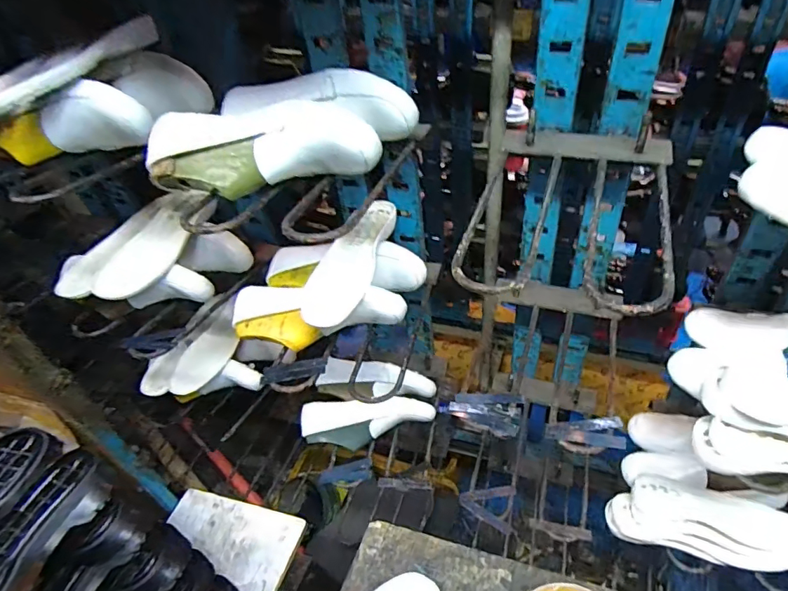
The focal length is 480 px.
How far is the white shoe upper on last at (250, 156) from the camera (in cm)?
50.2
